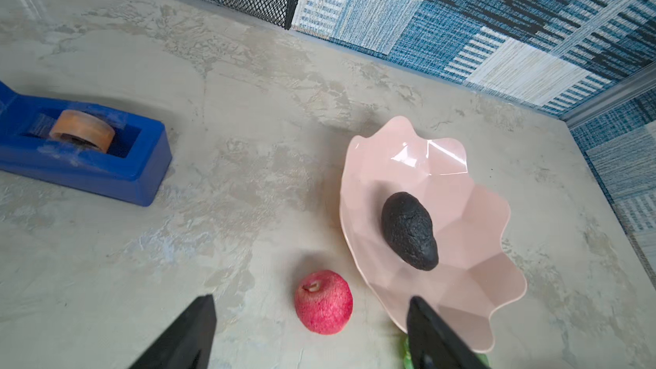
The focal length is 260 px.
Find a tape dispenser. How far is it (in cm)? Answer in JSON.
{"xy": [57, 162], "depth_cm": 21.4}
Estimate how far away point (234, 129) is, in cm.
34.3
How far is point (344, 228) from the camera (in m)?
0.253
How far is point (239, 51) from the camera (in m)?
0.406
